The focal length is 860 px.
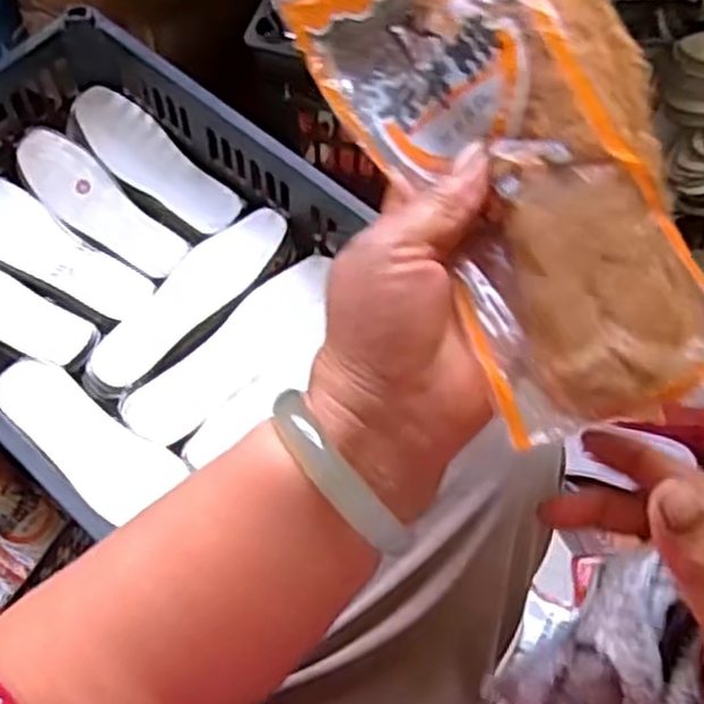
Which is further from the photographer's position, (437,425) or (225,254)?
(225,254)

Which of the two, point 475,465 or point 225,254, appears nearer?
point 475,465

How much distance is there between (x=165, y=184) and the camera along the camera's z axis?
87.7cm

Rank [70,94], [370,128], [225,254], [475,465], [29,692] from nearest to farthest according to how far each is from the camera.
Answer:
[29,692] → [370,128] → [475,465] → [225,254] → [70,94]

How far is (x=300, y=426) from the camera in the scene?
0.305m

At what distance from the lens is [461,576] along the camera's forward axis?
16.39 inches

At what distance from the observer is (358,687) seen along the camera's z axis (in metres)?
0.394

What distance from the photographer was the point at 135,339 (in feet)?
2.510

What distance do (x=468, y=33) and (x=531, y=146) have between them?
49mm

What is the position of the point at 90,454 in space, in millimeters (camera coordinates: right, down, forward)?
(-216, 85, 693)

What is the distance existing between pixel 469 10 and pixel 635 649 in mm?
227

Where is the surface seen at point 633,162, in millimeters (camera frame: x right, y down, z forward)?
(94, -63, 297)

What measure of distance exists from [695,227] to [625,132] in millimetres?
802

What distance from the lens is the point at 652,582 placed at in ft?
0.940

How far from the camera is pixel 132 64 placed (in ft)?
2.805

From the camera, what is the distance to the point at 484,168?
31.5 centimetres

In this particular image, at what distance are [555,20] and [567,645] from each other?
215 mm

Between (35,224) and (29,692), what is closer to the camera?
(29,692)

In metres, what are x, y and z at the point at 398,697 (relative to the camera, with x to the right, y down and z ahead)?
(0.022, 0.166, 0.407)

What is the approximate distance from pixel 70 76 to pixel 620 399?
2.508ft

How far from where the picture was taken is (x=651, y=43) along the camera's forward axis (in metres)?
0.942

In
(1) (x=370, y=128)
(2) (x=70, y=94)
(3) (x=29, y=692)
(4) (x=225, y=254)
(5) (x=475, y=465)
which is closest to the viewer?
(3) (x=29, y=692)

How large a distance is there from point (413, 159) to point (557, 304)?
8.2 cm
